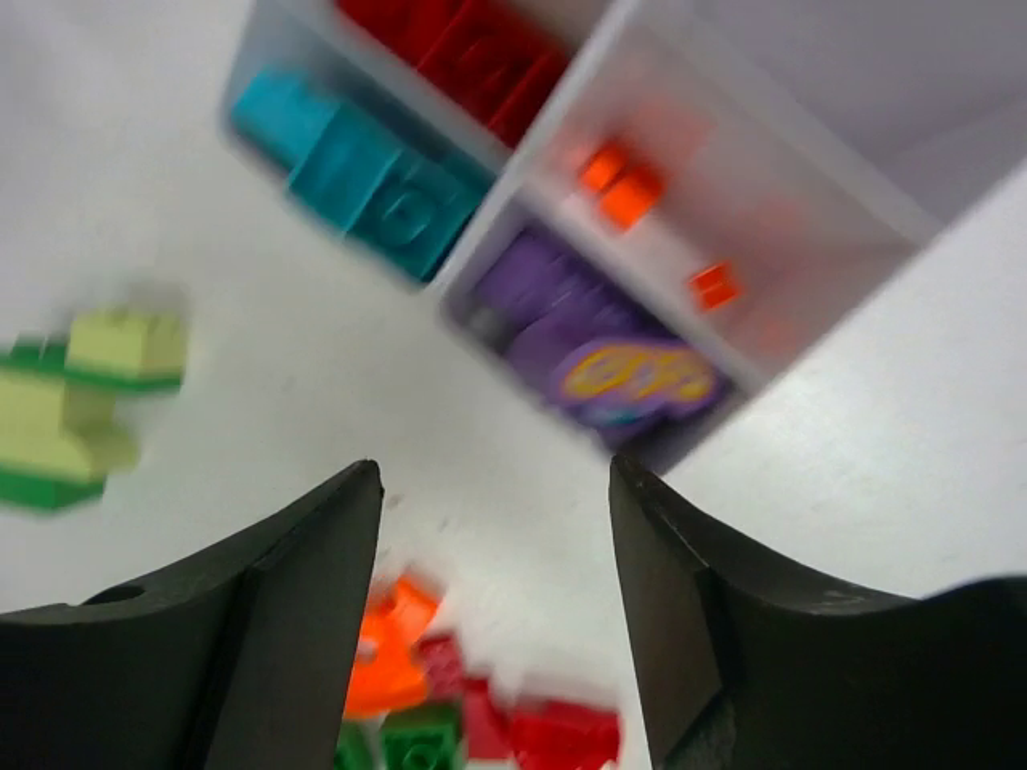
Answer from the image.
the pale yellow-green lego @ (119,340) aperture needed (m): 0.028
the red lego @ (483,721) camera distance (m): 0.277
